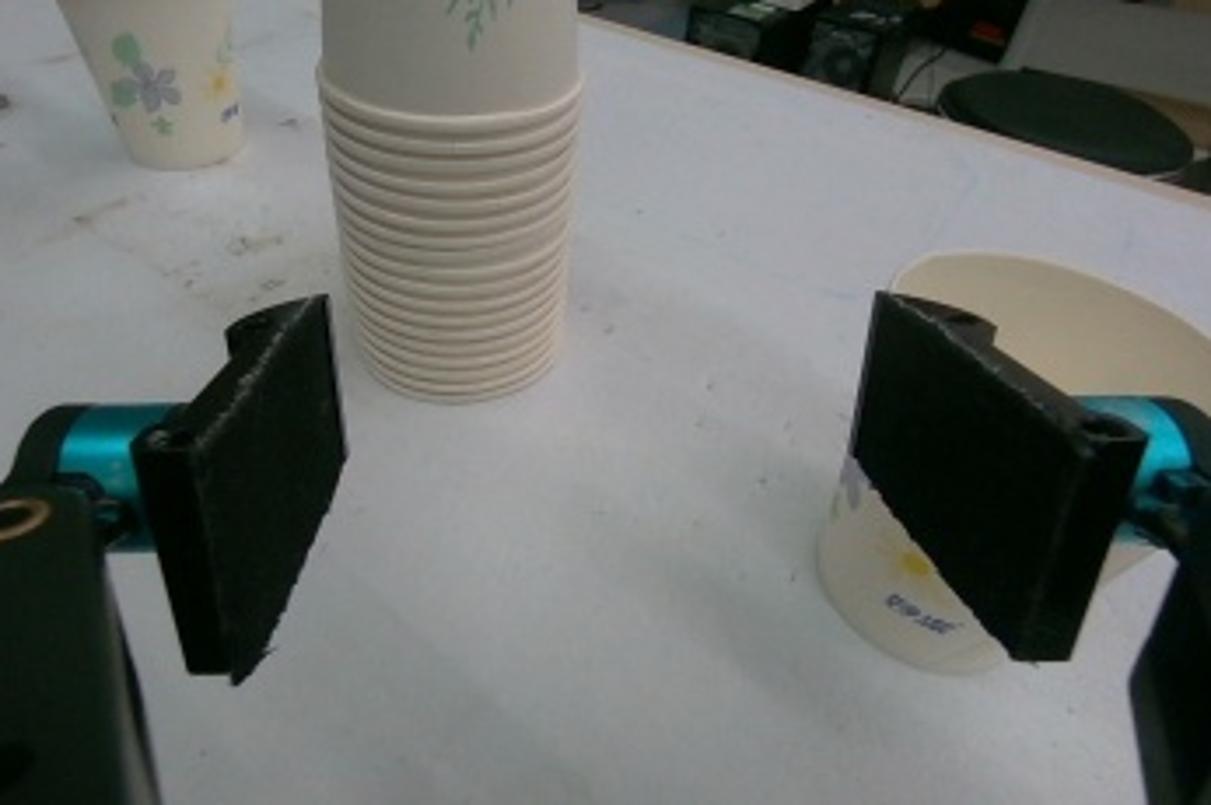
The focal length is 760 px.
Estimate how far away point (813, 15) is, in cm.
161.2
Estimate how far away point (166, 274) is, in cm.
28.8
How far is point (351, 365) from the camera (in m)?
0.254
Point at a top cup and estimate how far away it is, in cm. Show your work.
Position in the image: (449, 36)
Opposite edges: (323, 40), (575, 40)
Size in the image = 575 - 323 = 252 px
Physical size ≈ 6.2 cm
Depth = focal length * physical size / size in the image = 760 * 6.2 / 252 = 18.7 cm
